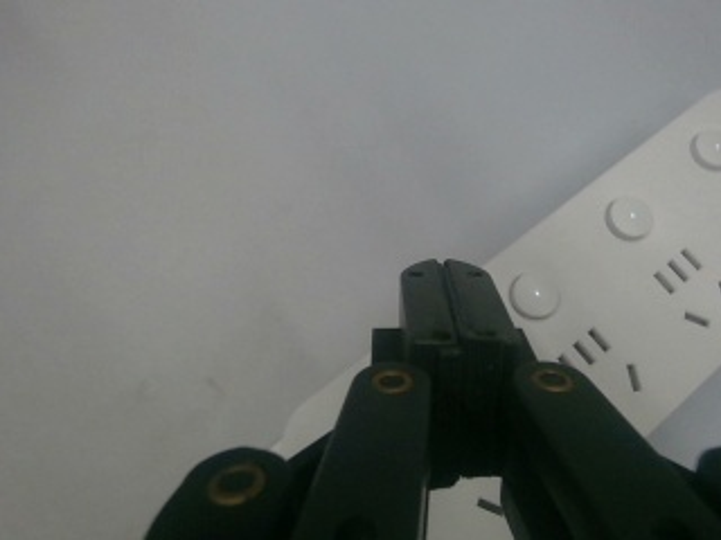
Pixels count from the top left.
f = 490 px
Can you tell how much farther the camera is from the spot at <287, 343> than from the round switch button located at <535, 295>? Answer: 0.029 metres
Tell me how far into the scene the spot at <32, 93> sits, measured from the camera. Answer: 0.204 metres
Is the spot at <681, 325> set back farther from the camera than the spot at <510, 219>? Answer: nope
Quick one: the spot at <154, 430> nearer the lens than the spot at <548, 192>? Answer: yep
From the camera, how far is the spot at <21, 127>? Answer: 0.200 metres
